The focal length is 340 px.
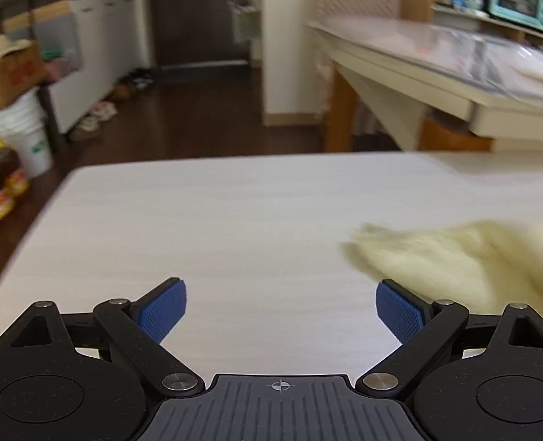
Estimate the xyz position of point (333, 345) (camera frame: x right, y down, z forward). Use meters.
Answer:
(0.037, 0.076, 0.195)

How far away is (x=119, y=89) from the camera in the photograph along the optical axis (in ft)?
7.646

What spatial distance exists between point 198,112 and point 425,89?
1.979 meters

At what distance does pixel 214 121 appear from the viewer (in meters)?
2.018

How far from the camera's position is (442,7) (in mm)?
1293

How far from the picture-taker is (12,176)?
1.300 metres

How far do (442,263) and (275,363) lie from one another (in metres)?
0.136

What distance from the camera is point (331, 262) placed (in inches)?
9.80

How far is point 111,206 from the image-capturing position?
1.002 feet

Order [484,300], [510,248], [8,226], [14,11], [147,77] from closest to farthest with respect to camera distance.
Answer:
[484,300] < [510,248] < [8,226] < [14,11] < [147,77]

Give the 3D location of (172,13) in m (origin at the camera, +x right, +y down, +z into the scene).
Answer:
(-0.965, -1.952, 2.723)

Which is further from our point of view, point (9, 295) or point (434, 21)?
point (434, 21)

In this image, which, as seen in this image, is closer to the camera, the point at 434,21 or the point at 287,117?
the point at 434,21

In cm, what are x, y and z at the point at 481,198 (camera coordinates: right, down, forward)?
(22.0, -2.0, 30.8)

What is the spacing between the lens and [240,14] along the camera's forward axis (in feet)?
7.755

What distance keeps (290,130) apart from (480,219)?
1.698 metres

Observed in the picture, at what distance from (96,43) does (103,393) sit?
2628 mm

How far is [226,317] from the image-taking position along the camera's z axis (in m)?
0.213

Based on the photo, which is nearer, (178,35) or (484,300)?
(484,300)

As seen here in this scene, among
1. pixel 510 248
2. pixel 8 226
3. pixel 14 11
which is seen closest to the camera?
pixel 510 248

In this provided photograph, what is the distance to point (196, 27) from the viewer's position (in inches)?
109.92

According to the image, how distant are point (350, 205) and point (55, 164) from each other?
191.3cm

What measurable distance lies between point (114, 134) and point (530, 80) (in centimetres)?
212.5
